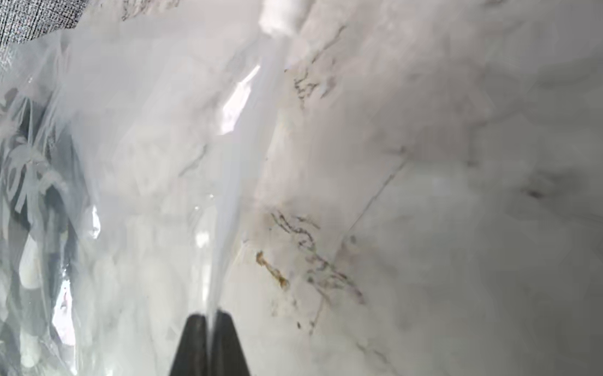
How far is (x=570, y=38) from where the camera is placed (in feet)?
0.296

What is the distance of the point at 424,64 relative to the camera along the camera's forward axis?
0.359ft

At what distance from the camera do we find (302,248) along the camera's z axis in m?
0.138

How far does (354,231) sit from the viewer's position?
0.407 feet

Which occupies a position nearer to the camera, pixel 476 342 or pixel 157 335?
pixel 476 342

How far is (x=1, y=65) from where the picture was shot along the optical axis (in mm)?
444

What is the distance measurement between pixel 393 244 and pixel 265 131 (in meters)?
0.062

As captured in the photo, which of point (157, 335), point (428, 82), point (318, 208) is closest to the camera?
point (428, 82)

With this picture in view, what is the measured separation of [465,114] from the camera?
103 millimetres

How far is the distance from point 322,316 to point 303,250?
20mm

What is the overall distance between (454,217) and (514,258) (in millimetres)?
14

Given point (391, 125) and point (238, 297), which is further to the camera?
point (238, 297)

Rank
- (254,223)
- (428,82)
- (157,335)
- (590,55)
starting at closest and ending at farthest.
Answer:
(590,55) < (428,82) < (254,223) < (157,335)

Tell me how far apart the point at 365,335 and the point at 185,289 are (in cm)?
10.1

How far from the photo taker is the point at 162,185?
0.670 feet

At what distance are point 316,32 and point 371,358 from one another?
9.9cm

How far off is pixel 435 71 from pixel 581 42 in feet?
0.093

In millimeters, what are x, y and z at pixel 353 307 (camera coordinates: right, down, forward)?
(14, 33, 125)

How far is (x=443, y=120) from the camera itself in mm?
107

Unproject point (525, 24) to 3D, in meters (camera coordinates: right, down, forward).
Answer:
(0.049, -0.036, 0.095)

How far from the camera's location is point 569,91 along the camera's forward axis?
0.091m

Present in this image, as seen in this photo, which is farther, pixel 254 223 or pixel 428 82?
pixel 254 223

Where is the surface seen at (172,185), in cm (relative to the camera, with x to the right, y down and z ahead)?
(-7.3, -0.1, 19.7)
